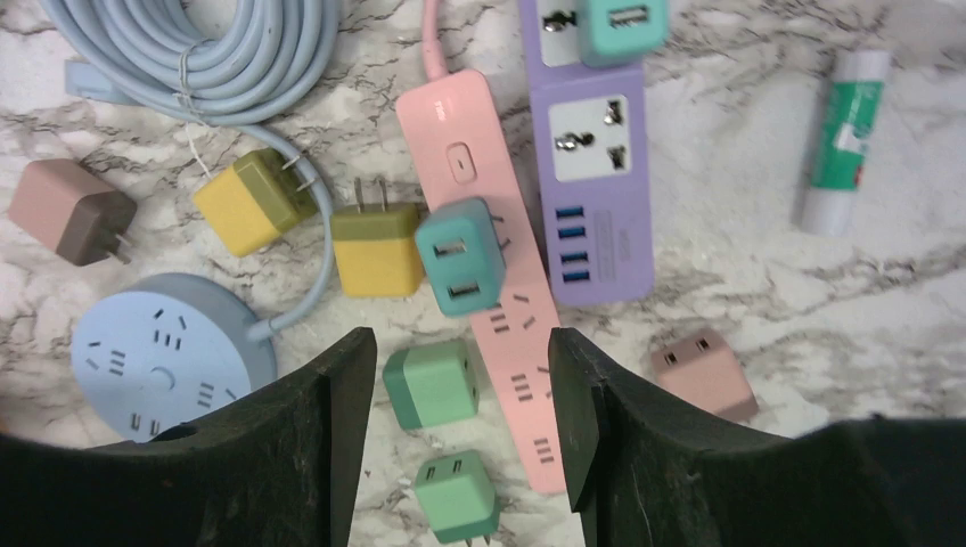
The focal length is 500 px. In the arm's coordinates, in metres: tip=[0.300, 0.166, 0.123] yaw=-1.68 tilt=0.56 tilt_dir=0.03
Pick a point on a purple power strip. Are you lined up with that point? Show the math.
Purple power strip: at (595, 204)
Where the gripper would land: (477, 286)
Offset right in the image: about 0.050 m
Offset up in the image: about 0.025 m
Image right, in the arm's axes = (cos(yaw), sin(yaw)) = (cos(-1.68), sin(-1.68)) = (-0.109, -0.994)
Image up, in the arm's axes = (-sin(yaw), cos(yaw)) = (0.994, -0.109)
Move = offset right * image right + offset up * image up = 0.050 * (-0.109, -0.994) + 0.025 * (0.994, -0.109) = (0.019, -0.052) m
Target = tip + move = (0.300, 0.166) + (0.019, -0.052) = (0.319, 0.114) m
Length of the move = sqrt(0.019^2 + (-0.052)^2) = 0.055 m
Lined up (within 0.02 m)? 0.055 >= 0.02, so no
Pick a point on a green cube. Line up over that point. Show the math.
Green cube: at (427, 373)
Where the gripper would land: (477, 286)
Offset right in the image: about -0.031 m
Offset up in the image: about -0.067 m
Image right, in the arm's axes = (cos(yaw), sin(yaw)) = (cos(-1.68), sin(-1.68)) = (-0.109, -0.994)
Image up, in the arm's axes = (-sin(yaw), cos(yaw)) = (0.994, -0.109)
Move = offset right * image right + offset up * image up = -0.031 * (-0.109, -0.994) + (-0.067) * (0.994, -0.109) = (-0.063, 0.038) m
Target = tip + move = (0.300, 0.166) + (-0.063, 0.038) = (0.237, 0.204) m
Length of the move = sqrt((-0.063)^2 + 0.038^2) = 0.074 m
Lined up to begin with (within 0.02 m)? 0.074 >= 0.02, so no
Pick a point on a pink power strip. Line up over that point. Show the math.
Pink power strip: at (448, 111)
Where the gripper would land: (477, 286)
Offset right in the image: about -0.016 m
Offset up in the image: about 0.065 m
Image right, in the arm's axes = (cos(yaw), sin(yaw)) = (cos(-1.68), sin(-1.68)) = (-0.109, -0.994)
Image up, in the arm's axes = (-sin(yaw), cos(yaw)) = (0.994, -0.109)
Move = offset right * image right + offset up * image up = -0.016 * (-0.109, -0.994) + 0.065 * (0.994, -0.109) = (0.066, 0.009) m
Target = tip + move = (0.300, 0.166) + (0.066, 0.009) = (0.366, 0.175) m
Length of the move = sqrt(0.066^2 + 0.009^2) = 0.067 m
Lined up to begin with (within 0.02 m)? 0.067 >= 0.02, so no
